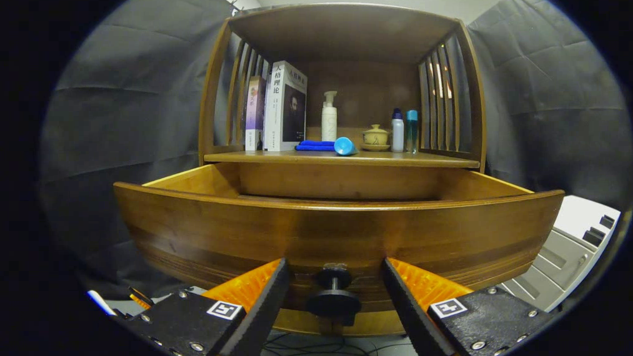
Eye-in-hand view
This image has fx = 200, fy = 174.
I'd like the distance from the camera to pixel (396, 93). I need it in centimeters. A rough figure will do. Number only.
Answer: 62
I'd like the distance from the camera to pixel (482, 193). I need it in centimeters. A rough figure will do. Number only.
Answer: 26
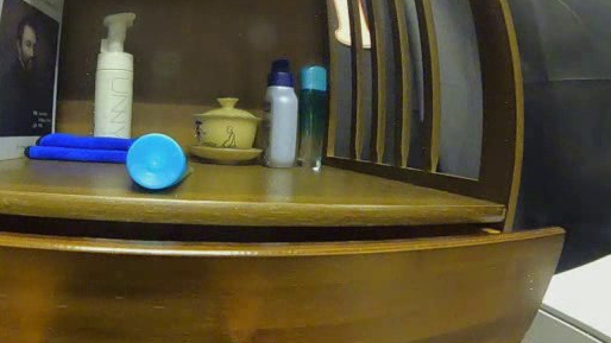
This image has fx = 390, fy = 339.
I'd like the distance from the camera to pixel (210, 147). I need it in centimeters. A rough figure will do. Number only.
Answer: 42
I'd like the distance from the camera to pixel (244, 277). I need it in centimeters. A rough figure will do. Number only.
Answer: 14
